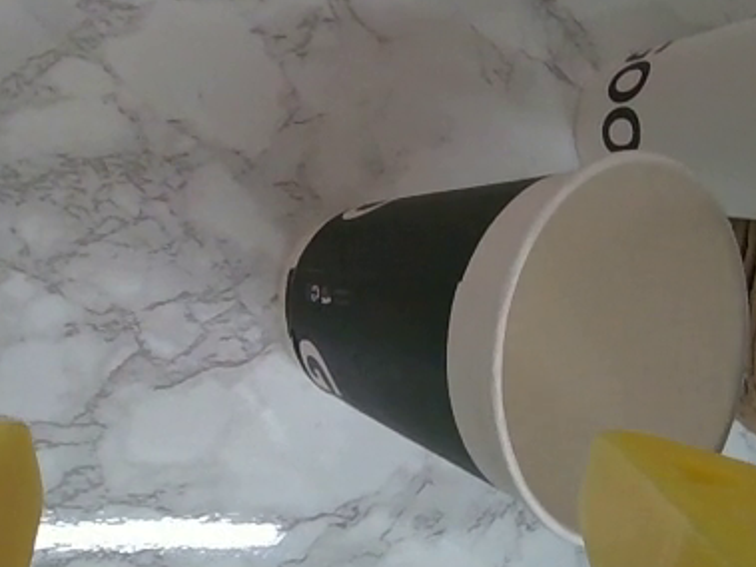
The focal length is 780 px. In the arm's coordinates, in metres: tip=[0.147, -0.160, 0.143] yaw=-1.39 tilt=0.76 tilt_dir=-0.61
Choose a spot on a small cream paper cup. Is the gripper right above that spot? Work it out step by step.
Small cream paper cup: pixel (543, 342)
Going straight down, the gripper lands at: (28, 329)
Gap right in the image ≈ 0.074 m
Gap up in the image ≈ 0.005 m
Image right, in the arm's axes = (cos(yaw), sin(yaw)) = (cos(-1.39), sin(-1.39)) = (0.180, -0.984)
Image up, in the arm's axes = (-sin(yaw), cos(yaw)) = (0.984, 0.180)
Move = gap right * image right + gap up * image up = 0.074 * (0.180, -0.984) + 0.005 * (0.984, 0.180) = (0.018, -0.072) m
Goal = tip + move = (0.147, -0.160) + (0.018, -0.072) = (0.165, -0.232) m
Length of the move = sqrt(0.018^2 + (-0.072)^2) = 0.074 m
Lined up (within 0.02 m)? 0.074 >= 0.02, so no
